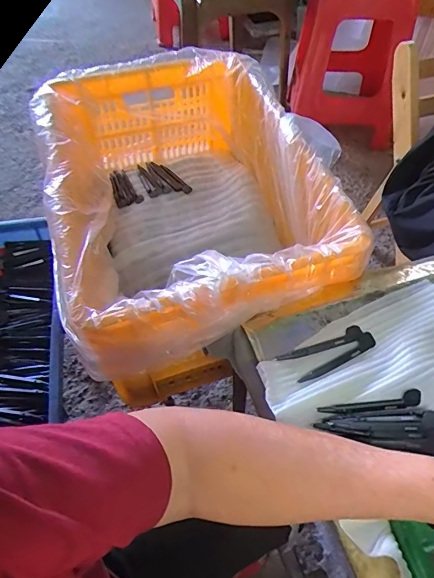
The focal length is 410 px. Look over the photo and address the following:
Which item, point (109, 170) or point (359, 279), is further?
point (109, 170)

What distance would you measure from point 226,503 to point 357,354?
21.2 centimetres

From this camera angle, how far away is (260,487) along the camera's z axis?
272 mm

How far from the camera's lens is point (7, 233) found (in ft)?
2.315

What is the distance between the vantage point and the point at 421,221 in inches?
28.49

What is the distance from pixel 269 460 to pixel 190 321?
19.4cm

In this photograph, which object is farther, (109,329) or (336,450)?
(109,329)

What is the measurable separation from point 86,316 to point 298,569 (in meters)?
0.554

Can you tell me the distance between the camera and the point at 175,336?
44.4cm

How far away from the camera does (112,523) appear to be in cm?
22.3

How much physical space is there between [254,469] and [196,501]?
5.0 centimetres

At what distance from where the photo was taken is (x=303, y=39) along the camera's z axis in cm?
128.2

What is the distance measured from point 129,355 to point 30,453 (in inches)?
9.38

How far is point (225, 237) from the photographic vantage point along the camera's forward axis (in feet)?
2.191

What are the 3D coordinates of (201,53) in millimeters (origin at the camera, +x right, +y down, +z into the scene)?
(-24, -379, 666)

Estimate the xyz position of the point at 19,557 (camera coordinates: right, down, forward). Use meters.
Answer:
(-0.090, 0.123, 0.189)

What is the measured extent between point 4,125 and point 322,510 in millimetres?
1319

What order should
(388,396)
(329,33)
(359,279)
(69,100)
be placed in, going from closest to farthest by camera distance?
(388,396), (359,279), (69,100), (329,33)

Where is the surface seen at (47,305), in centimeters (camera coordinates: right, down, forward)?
(-27.9, 2.7, 68.1)

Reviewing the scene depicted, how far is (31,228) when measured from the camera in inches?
28.14

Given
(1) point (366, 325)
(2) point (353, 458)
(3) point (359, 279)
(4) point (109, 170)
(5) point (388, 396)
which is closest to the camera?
(2) point (353, 458)

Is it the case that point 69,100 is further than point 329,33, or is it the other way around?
point 329,33

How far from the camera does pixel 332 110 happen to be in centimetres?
133.1
